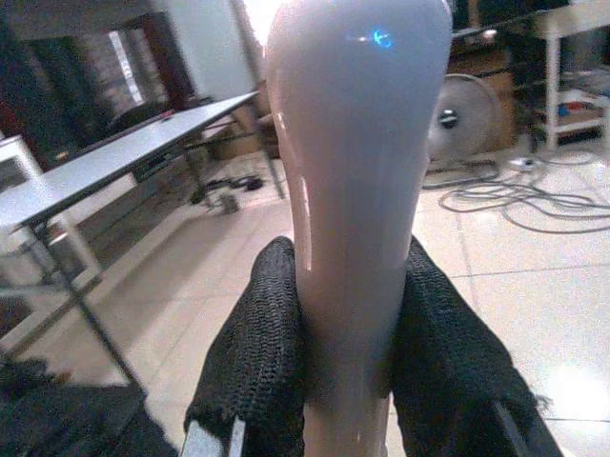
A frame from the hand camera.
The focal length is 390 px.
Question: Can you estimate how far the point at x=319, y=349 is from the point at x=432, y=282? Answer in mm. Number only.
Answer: 25

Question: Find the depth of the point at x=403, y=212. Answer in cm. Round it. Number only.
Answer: 6

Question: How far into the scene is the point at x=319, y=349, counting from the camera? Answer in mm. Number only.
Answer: 70

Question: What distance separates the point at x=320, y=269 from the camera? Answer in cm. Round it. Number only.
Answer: 6

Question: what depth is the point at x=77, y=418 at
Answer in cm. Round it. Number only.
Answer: 93

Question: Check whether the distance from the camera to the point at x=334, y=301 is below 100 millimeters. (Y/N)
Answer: Y.

